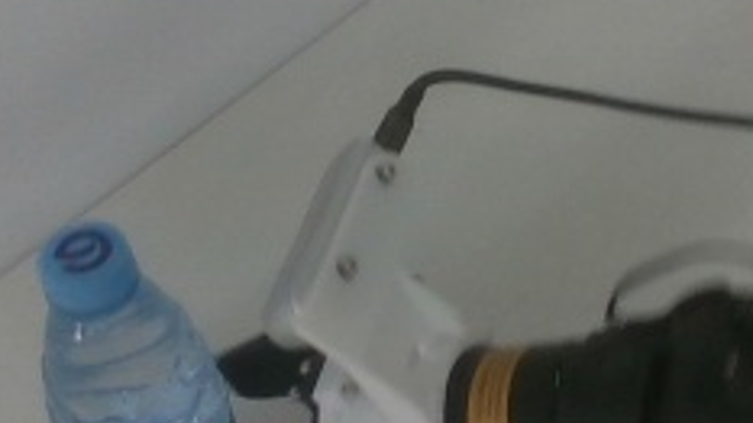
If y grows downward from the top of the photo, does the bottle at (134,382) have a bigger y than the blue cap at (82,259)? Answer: yes
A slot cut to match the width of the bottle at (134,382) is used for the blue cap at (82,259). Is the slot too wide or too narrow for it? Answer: too wide
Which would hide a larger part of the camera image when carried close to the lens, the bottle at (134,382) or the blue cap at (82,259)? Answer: the bottle
